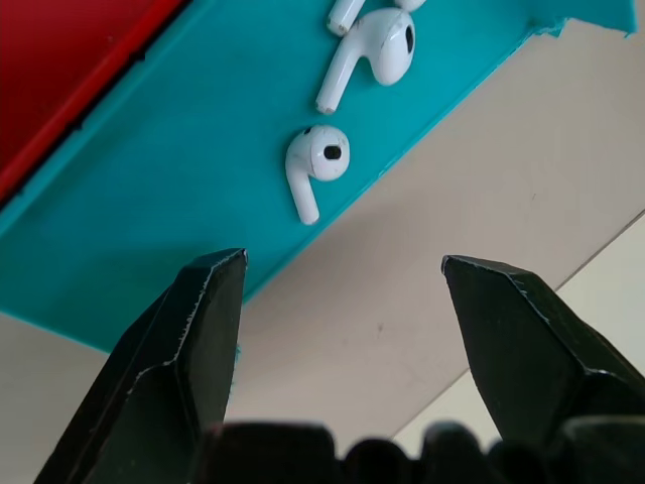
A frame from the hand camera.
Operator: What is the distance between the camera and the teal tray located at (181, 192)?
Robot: The depth is 10.2cm.
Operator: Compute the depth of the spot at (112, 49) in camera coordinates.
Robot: It's roughly 6.5cm from the lens.
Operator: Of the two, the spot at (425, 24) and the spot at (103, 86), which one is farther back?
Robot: The spot at (425, 24) is the farther one.
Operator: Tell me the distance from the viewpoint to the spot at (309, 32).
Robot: The depth is 9.9cm.
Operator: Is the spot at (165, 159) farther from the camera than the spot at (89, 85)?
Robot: Yes
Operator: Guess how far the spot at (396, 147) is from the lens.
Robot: Somewhere near 12.4cm.
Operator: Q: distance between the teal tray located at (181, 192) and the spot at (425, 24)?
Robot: About 8.0cm.
